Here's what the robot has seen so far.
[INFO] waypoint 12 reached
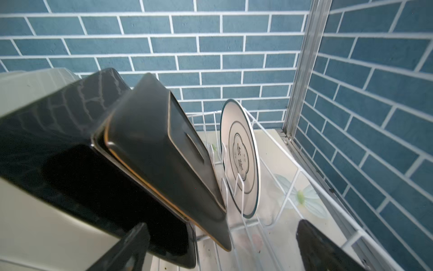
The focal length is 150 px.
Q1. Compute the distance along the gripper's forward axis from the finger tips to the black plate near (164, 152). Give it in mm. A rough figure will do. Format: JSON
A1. {"estimate_mm": 45}

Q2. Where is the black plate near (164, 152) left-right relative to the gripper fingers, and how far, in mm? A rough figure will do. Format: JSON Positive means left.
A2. {"left_mm": 43}

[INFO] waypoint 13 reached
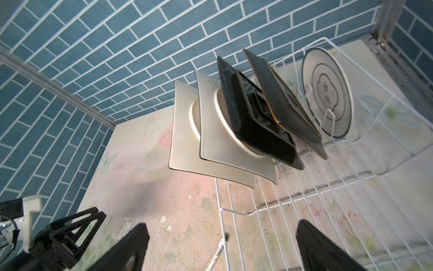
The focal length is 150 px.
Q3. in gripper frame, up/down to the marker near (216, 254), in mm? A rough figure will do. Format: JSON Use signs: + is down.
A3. {"down_mm": 276}

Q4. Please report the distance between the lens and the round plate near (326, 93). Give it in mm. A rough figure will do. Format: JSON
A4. {"estimate_mm": 326}

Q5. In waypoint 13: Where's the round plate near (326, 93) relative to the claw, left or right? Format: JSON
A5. {"estimate": "right"}

